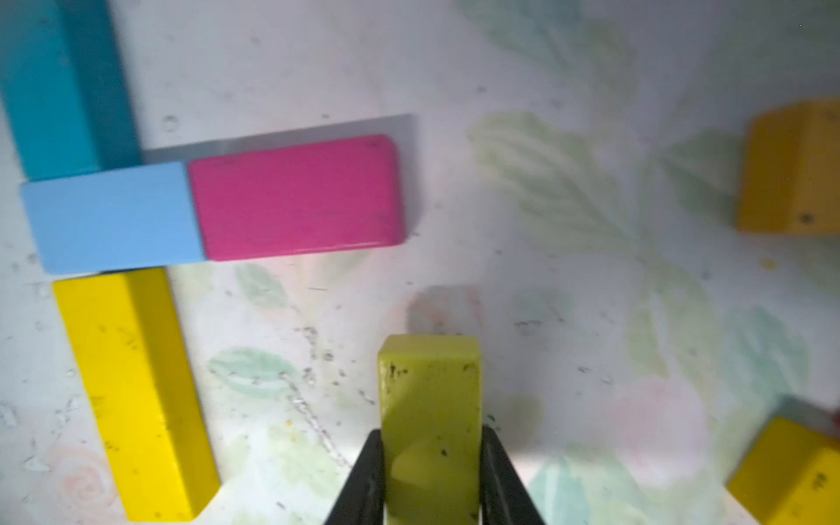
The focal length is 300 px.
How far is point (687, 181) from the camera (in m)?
0.085
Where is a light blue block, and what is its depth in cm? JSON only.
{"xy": [115, 219], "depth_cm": 9.0}
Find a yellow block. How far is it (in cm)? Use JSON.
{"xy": [118, 309], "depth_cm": 9.7}
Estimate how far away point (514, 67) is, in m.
0.085
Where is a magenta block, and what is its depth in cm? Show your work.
Position in the image: (313, 197)
Opposite edges: (196, 211), (399, 188)
Apparent size = sqrt((399 - 196)^2 + (211 - 188)^2) = 204 px
True size ≈ 6.1 cm
Distance from the camera = focal length * true size / apparent size = 300 * 6.1 / 204 = 9.0 cm
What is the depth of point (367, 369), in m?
0.107
